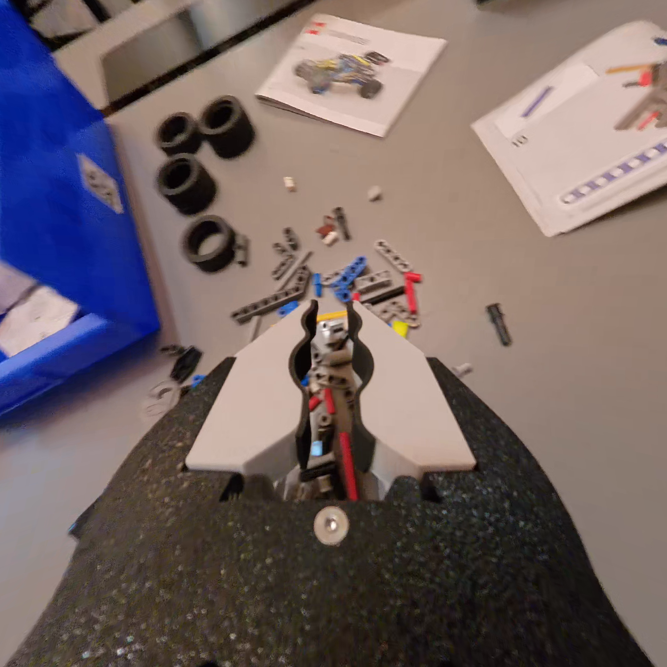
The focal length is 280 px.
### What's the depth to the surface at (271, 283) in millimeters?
207 mm

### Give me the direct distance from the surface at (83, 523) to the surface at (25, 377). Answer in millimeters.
98 mm

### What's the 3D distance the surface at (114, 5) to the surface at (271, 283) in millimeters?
2677 mm

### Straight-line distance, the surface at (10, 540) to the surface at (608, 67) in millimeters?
498 mm

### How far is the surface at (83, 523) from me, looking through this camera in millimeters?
177 mm

